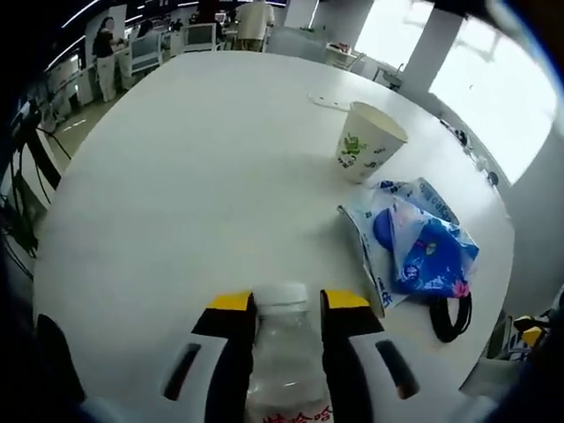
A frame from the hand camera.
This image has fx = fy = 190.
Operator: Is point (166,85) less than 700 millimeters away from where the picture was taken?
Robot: yes
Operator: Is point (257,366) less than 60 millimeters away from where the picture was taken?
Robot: no
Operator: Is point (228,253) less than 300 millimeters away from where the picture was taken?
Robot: yes
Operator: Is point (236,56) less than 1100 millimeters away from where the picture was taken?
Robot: yes
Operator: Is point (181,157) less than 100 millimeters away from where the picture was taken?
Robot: no
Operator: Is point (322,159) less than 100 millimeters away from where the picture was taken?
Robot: no
